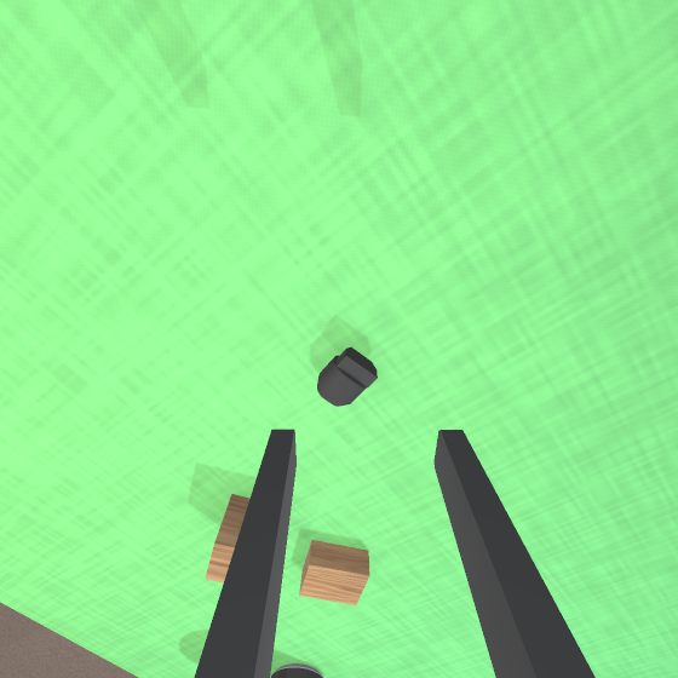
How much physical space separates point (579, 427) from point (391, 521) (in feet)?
0.459

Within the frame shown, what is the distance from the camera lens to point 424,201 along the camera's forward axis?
0.181m

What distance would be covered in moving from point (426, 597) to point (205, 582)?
0.600ft

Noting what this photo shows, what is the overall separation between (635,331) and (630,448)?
0.277ft

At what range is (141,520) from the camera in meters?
0.288

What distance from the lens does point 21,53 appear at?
0.161m

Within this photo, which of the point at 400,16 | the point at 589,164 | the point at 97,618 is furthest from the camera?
the point at 97,618

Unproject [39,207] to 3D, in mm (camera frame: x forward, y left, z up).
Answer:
(189, 146, 64)

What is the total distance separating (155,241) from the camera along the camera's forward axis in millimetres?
194

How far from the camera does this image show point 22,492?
0.279m

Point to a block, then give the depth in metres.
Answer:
[334, 573], 0.277 metres

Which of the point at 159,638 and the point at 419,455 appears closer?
the point at 419,455

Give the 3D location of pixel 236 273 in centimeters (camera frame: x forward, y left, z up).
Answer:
(20.0, 5.3, 3.4)

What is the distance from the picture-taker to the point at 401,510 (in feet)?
0.899

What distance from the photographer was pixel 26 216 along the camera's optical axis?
7.51 inches

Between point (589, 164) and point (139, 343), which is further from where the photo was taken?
point (139, 343)

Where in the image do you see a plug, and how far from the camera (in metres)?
(345, 378), 0.203 metres

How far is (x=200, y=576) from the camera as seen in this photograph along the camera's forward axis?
31.7 centimetres

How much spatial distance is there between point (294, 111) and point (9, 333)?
201 mm
